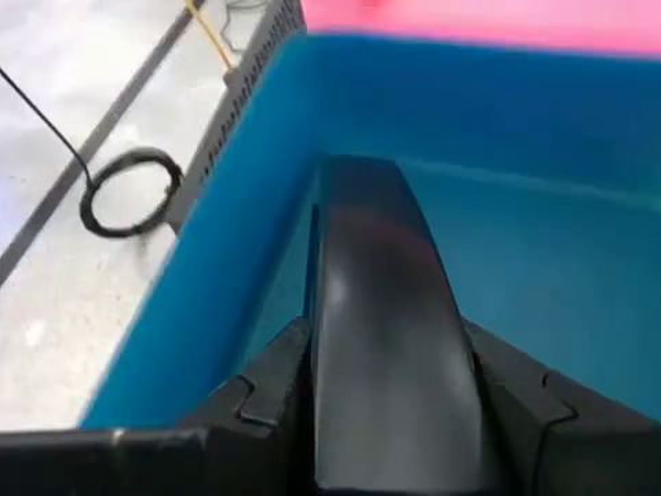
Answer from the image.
**Question:** How far does the camera sit from the black stapler at pixel (379, 298)? No need to be exact.
**Answer:** Approx. 9 centimeters.

**Question:** How far does the camera sit from the spot at (287, 55)? No need to be exact.
**Answer:** Approx. 18 centimeters.

**Question:** Which is nearer to us in this shot, the spot at (625, 397) or the spot at (306, 341)?
**Answer:** The spot at (306, 341).

**Question:** what is distance of the spot at (57, 211) to the camera
No need to be exact.
**Answer:** Approx. 134 centimeters.

